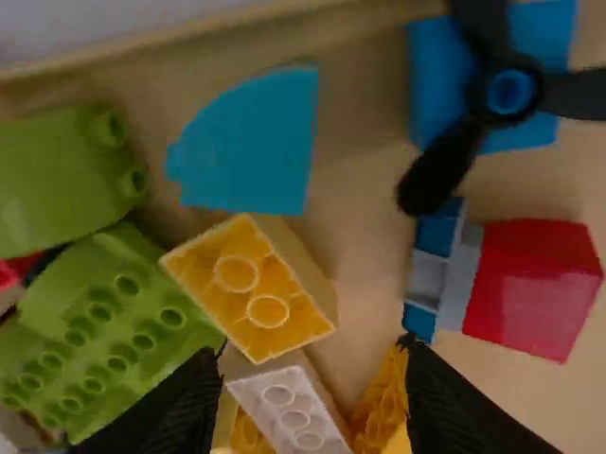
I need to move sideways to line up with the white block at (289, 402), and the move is 9 mm to the left.
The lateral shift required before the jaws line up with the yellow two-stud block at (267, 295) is 14 mm to the left.
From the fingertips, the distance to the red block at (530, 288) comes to 65 mm.
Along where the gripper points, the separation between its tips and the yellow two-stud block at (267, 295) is 22 mm.
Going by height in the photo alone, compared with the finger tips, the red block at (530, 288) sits higher.
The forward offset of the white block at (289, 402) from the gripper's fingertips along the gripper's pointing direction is 34 mm.
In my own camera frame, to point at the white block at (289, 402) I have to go down.
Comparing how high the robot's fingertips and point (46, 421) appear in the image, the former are higher.
